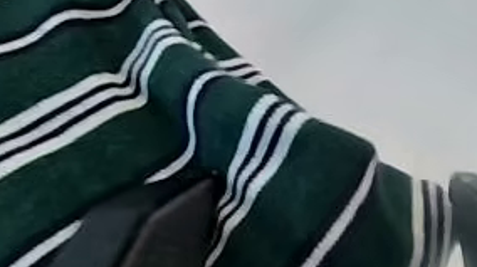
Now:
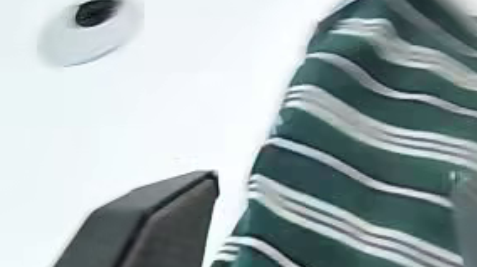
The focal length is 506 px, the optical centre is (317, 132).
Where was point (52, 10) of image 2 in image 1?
out of view
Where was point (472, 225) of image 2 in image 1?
on the gripper
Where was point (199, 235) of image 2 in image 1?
on the gripper
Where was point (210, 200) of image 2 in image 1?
on the gripper
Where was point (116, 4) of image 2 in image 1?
out of view
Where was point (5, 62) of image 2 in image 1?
out of view
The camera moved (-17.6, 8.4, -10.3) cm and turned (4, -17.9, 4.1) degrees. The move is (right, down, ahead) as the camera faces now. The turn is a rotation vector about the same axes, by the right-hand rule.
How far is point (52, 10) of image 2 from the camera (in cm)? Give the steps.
Match in image 1: out of view, so can't triangulate
Depth by eye: about 29.0 cm
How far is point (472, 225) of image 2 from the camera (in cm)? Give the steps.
Match in image 1: it moves with the camera, so can't triangulate
Depth by eye: about 8.8 cm
